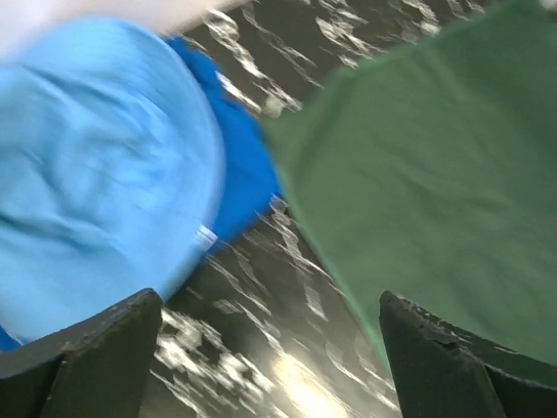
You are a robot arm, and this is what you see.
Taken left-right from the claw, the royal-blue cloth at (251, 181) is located 0.9 inches left.
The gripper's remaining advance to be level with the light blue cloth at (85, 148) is 7.0 inches.
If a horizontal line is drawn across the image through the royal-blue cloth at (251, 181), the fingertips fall below it.
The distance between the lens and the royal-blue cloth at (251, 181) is 14.5 inches.
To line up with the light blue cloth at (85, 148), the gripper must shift left.
